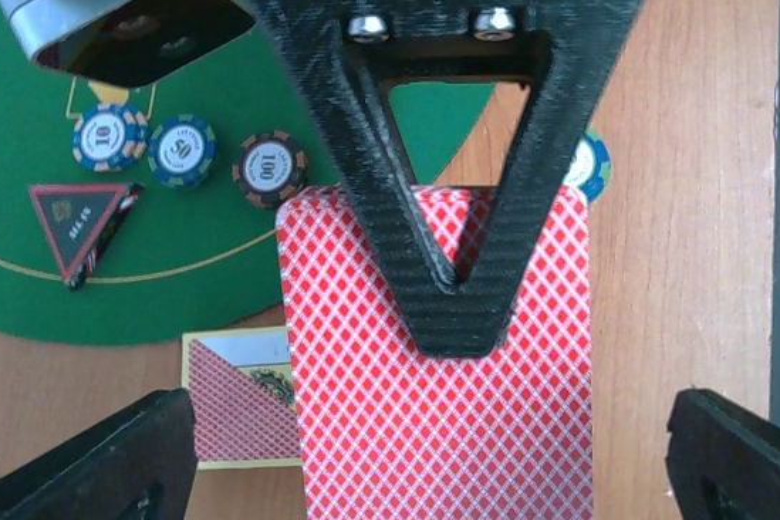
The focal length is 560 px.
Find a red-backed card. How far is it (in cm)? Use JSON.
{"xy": [443, 462], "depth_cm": 6.7}
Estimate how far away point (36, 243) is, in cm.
31.6
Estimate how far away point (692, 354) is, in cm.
25.8
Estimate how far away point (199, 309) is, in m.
0.295
